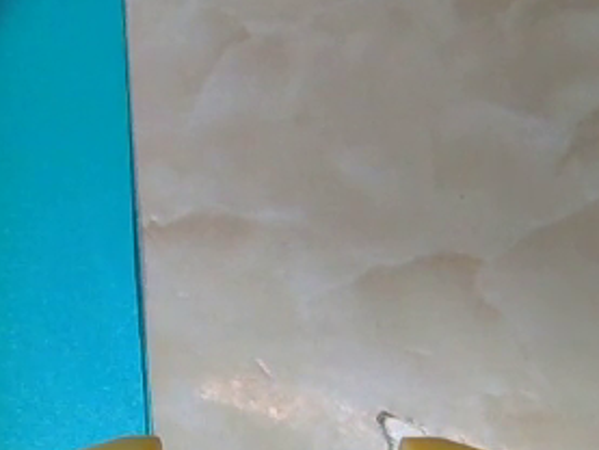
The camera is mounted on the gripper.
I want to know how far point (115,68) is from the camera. I'd say 0.143 meters.
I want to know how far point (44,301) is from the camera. I'd say 0.160 meters.
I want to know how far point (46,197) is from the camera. I'd say 0.155 meters.
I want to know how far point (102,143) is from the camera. I'd say 0.147 meters.
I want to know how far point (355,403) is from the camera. I'd say 0.135 meters.
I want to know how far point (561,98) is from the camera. I'd say 0.111 meters.
